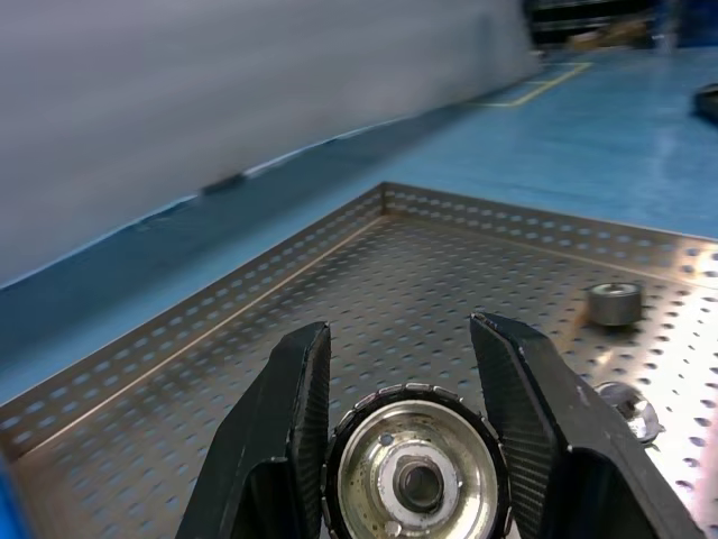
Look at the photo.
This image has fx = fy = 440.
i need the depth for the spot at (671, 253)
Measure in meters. 0.338
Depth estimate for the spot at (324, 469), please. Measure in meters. 0.079
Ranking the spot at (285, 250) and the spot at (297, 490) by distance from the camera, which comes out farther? spot at (285, 250)
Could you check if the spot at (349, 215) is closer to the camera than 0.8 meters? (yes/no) Yes.
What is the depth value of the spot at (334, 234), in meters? 0.487
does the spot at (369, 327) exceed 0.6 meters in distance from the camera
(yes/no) No.
